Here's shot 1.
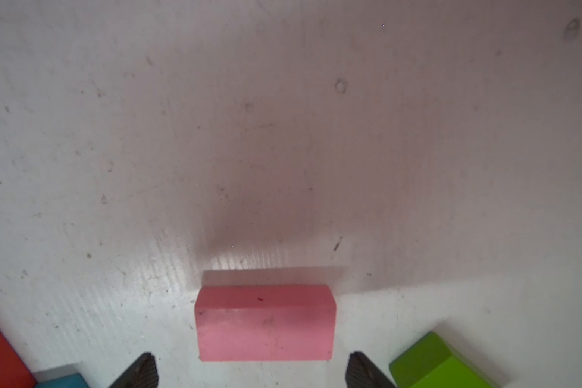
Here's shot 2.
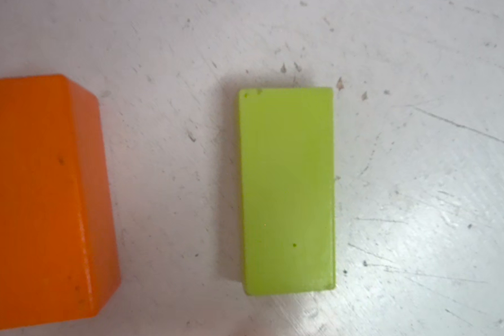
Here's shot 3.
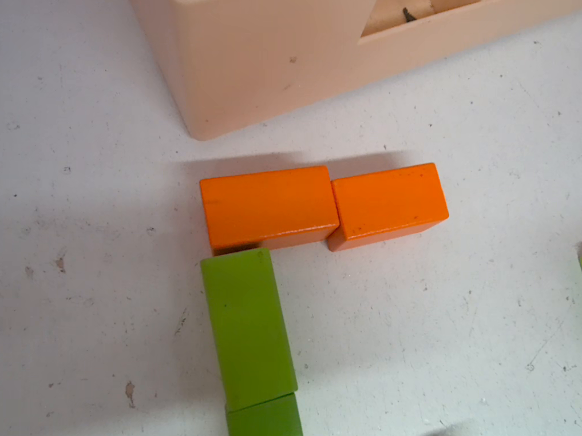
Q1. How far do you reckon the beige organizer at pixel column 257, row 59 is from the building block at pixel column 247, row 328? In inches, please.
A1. Somewhere around 3.9 in.

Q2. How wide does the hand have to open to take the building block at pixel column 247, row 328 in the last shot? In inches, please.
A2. Around 1.1 in across.

